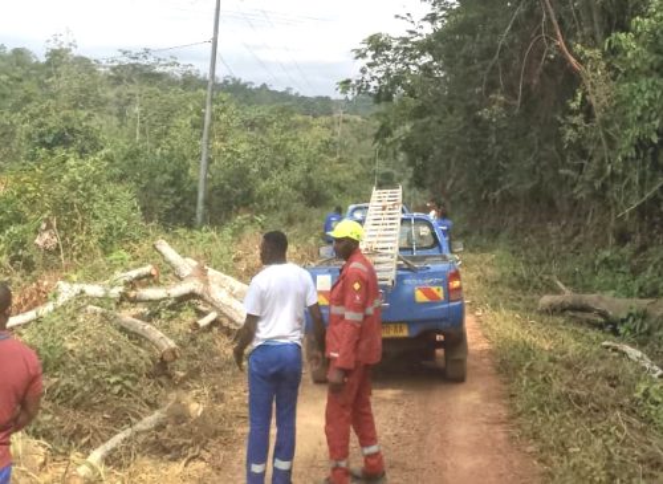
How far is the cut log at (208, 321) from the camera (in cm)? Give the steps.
Endpoints: (197, 326), (217, 313)
Real span ≈ 32.3 cm
Span in pixels = √((217 − 197)² + (326 − 313)²) = 24 px
Focal length ≈ 770 px
Depth = focal length × real span / span in pixels = 770 × 32.3 / 24 = 1036.3 cm
